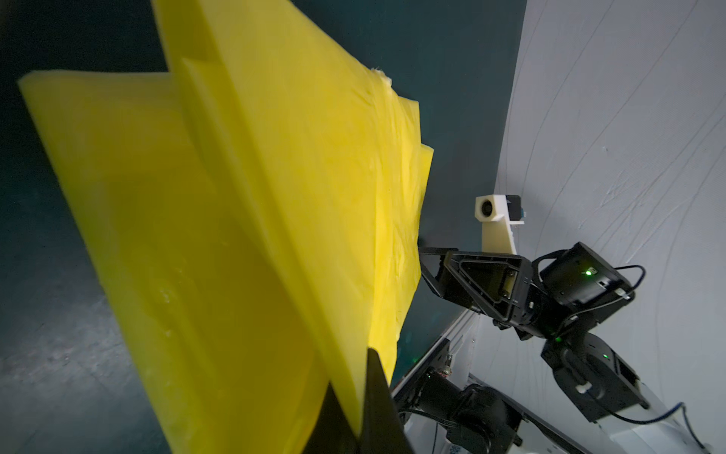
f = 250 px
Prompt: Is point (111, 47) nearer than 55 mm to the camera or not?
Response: no

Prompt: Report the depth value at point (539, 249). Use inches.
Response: Estimated at 21.3 in.

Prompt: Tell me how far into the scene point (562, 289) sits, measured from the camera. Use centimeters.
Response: It's 29.6 cm away.

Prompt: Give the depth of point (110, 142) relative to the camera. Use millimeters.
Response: About 102 mm.

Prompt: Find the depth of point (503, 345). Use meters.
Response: I'd estimate 0.640 m.

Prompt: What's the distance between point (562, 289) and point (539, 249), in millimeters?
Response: My estimate is 285 mm.

